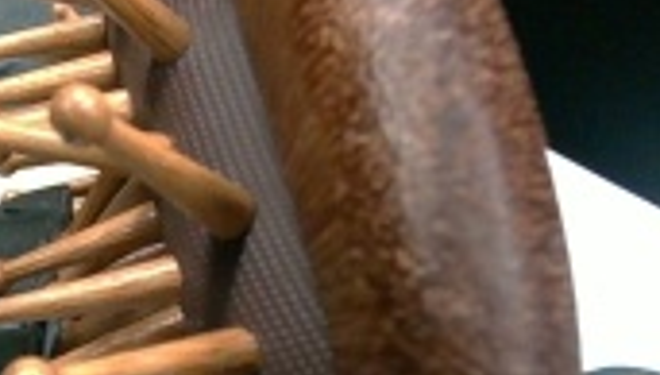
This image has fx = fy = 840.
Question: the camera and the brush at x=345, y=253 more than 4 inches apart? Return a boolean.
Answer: False

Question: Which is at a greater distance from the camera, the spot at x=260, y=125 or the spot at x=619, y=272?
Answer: spot at x=619, y=272

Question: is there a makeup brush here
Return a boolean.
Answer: False

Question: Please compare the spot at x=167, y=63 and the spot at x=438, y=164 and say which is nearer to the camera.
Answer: spot at x=438, y=164

